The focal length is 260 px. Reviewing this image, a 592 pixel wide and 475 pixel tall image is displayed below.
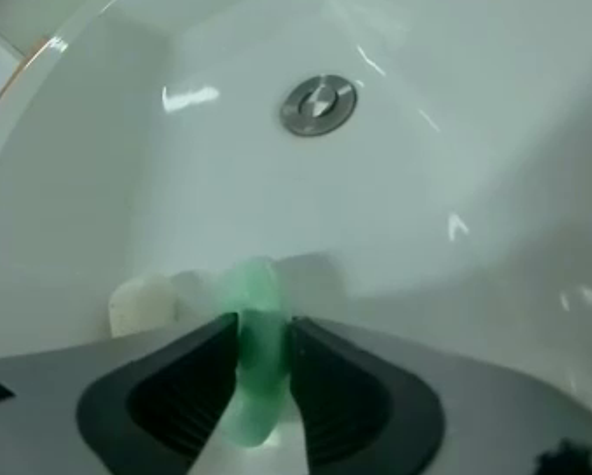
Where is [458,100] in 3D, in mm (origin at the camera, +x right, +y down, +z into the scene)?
(90, -69, 119)

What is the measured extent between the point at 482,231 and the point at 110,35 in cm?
46.1

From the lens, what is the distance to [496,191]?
0.12 meters

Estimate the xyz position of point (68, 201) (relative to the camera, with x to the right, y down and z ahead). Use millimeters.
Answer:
(-187, -22, 171)

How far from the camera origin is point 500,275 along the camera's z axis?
11.8 centimetres

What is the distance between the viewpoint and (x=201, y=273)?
18.2 cm

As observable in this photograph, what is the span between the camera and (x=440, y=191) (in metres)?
0.14

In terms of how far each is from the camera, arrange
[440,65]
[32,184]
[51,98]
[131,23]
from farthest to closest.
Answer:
[131,23]
[51,98]
[32,184]
[440,65]

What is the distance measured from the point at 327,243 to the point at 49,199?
0.712 ft

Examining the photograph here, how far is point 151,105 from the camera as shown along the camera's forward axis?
10.28 inches

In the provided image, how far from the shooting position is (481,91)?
0.331ft

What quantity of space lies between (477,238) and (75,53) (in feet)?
1.37

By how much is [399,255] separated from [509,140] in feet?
0.26

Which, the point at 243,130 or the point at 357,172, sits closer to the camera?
the point at 357,172

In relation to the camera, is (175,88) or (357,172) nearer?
(357,172)

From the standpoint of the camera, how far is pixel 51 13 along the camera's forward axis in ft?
6.79

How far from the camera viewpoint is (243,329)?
11.0 centimetres

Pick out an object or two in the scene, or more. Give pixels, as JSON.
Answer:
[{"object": "green bar", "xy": [259, 351]}]
